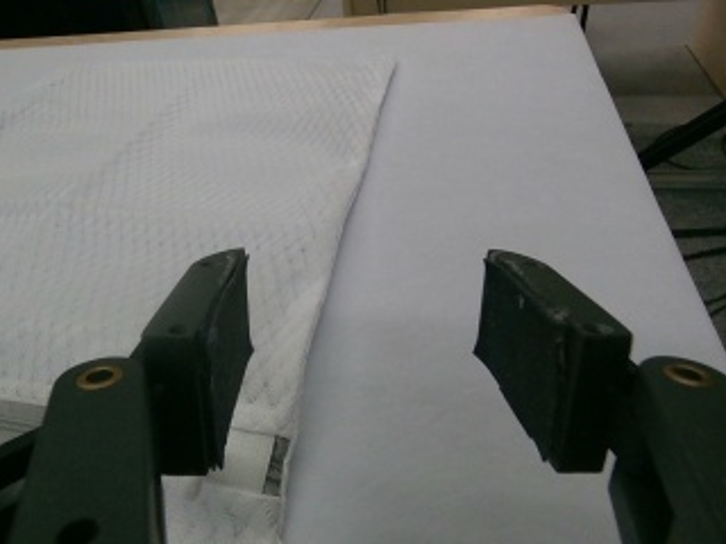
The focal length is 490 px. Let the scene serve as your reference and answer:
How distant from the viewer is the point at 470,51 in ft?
1.135

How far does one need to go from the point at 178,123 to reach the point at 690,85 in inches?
65.83

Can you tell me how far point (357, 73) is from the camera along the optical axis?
1.107ft

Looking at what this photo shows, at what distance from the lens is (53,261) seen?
227mm

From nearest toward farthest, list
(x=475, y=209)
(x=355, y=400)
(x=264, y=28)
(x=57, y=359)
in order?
1. (x=355, y=400)
2. (x=57, y=359)
3. (x=475, y=209)
4. (x=264, y=28)

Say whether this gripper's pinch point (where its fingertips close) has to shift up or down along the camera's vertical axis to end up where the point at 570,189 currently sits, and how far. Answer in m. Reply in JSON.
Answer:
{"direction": "up", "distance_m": 0.043}

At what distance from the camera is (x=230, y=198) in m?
0.249

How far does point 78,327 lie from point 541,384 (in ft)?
0.605

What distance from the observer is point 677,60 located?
1.616 m

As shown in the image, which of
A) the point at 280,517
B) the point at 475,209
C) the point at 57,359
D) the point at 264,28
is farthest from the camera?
the point at 264,28

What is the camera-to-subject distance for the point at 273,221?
0.757 feet

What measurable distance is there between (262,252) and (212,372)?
14.6 centimetres

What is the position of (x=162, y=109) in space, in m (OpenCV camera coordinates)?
(-0.139, -0.113, 0.334)

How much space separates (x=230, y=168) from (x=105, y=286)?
9.5 centimetres

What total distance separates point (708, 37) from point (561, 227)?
1.744 metres

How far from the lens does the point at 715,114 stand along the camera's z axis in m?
1.052

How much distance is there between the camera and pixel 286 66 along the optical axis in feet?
1.188

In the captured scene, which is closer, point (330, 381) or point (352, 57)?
point (330, 381)

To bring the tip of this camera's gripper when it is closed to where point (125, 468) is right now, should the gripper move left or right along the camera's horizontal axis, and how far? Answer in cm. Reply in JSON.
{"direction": "left", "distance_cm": 2.8}

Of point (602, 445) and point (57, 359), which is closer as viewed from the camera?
point (602, 445)

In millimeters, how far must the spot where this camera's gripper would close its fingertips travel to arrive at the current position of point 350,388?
60

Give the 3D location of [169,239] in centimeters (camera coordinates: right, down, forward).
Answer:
(-9.2, -1.6, 23.0)

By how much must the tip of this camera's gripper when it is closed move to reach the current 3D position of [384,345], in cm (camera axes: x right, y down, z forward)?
(0.5, 1.9, 6.1)

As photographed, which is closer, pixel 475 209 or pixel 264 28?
pixel 475 209

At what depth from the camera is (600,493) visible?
0.435 ft

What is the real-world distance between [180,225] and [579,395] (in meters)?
0.207

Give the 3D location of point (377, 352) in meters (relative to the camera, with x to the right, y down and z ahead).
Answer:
(0.005, 0.028, 0.172)
